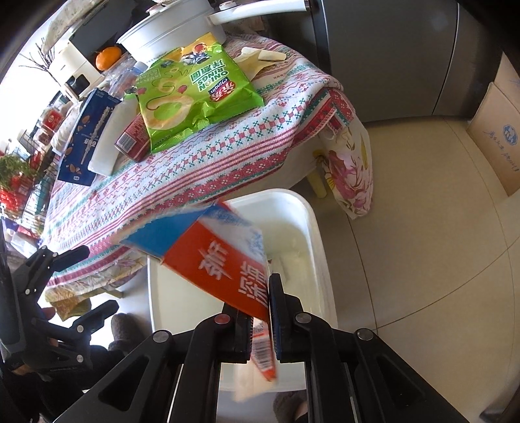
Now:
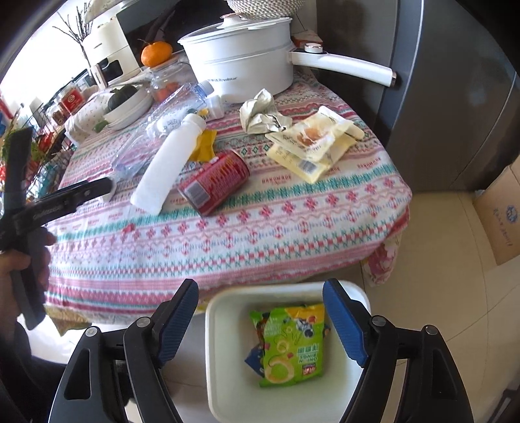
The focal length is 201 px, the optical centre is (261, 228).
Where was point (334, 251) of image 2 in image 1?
[237, 147]
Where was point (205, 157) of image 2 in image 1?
hidden
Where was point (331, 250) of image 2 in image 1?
[234, 147]
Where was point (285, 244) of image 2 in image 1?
[189, 155]
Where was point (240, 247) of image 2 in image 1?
[158, 172]
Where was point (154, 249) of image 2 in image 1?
[106, 202]
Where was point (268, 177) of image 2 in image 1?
hidden
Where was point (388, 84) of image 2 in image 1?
[303, 8]
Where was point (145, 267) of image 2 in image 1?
[100, 219]
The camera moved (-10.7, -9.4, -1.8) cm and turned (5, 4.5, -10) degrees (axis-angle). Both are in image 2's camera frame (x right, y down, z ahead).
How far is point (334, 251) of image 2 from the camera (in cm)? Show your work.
Same point in image 1: (237, 147)
Lens distortion: too large to triangulate
Estimated depth ≈ 21.3 cm
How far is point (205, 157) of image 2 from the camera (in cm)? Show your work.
Same point in image 1: hidden, so can't triangulate
Estimated depth ≈ 29.6 cm
